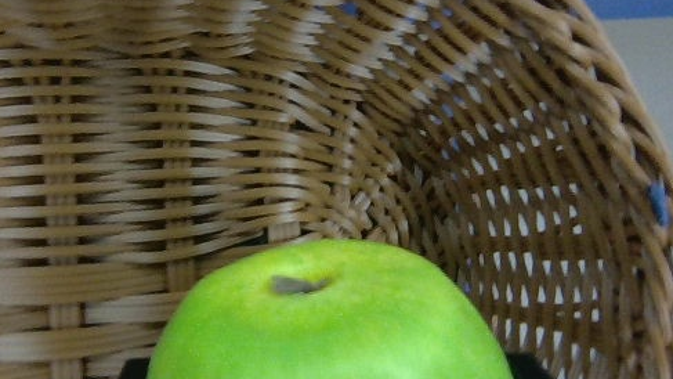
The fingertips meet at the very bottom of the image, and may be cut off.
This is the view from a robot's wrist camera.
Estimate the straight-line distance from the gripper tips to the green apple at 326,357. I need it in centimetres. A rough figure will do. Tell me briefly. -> About 4 cm straight-line.
